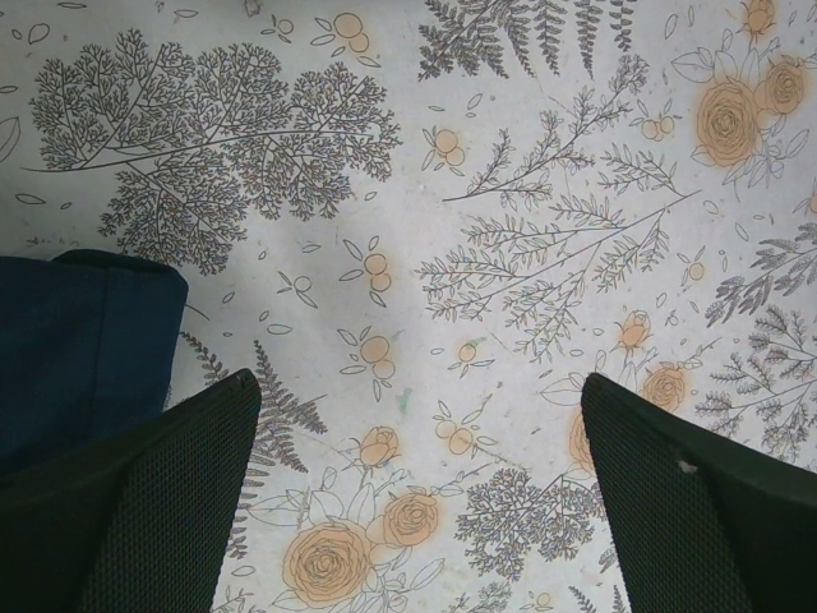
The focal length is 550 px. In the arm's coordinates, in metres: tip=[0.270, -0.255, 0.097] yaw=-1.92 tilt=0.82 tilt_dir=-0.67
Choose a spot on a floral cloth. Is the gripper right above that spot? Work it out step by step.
Floral cloth: at (478, 198)
Where the gripper would land: (357, 334)
Error right in the image ~ 0.054 m
Error up in the image ~ 0.059 m
Image right, in the arm's axes = (cos(yaw), sin(yaw)) = (cos(-1.92), sin(-1.92)) = (-0.342, -0.940)
Image up, in the arm's axes = (-sin(yaw), cos(yaw)) = (0.940, -0.342)
Move = error right * image right + error up * image up = 0.054 * (-0.342, -0.940) + 0.059 * (0.940, -0.342) = (0.037, -0.071) m
New position = tip + move = (0.270, -0.255) + (0.037, -0.071) = (0.307, -0.326) m
Length of the move = sqrt(0.037**2 + (-0.071)**2) = 0.080 m
Lined up (within 0.02 m)? 0.080 >= 0.02, so no
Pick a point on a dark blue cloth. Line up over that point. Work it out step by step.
Dark blue cloth: at (31, 344)
Where the gripper would land: (357, 334)
Error right in the image ~ -0.113 m
Error up in the image ~ 0.006 m
Image right, in the arm's axes = (cos(yaw), sin(yaw)) = (cos(-1.92), sin(-1.92)) = (-0.342, -0.940)
Image up, in the arm's axes = (-sin(yaw), cos(yaw)) = (0.940, -0.342)
Move = error right * image right + error up * image up = -0.113 * (-0.342, -0.940) + 0.006 * (0.940, -0.342) = (0.044, 0.104) m
New position = tip + move = (0.270, -0.255) + (0.044, 0.104) = (0.314, -0.151) m
Length of the move = sqrt(0.044**2 + 0.104**2) = 0.113 m
Lined up to begin with (within 0.02 m)? 0.113 >= 0.02, so no
